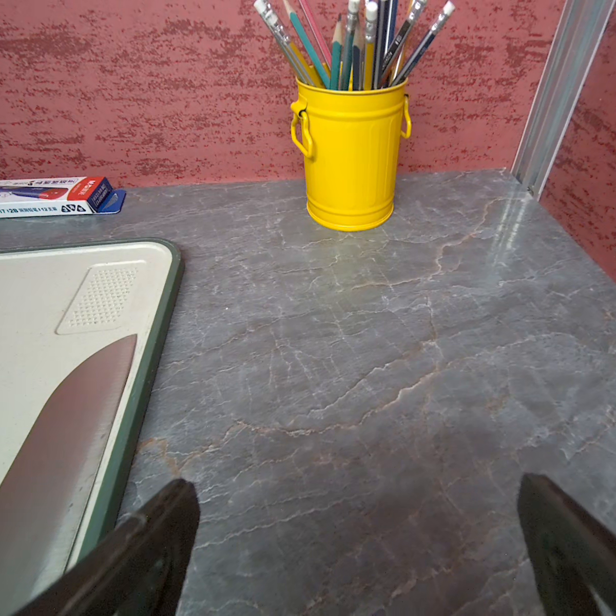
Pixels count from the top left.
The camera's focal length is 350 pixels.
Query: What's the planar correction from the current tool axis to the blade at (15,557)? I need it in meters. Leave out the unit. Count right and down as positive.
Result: (-0.157, 0.081)
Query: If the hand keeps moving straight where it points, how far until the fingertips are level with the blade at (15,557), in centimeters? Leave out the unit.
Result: 3.0
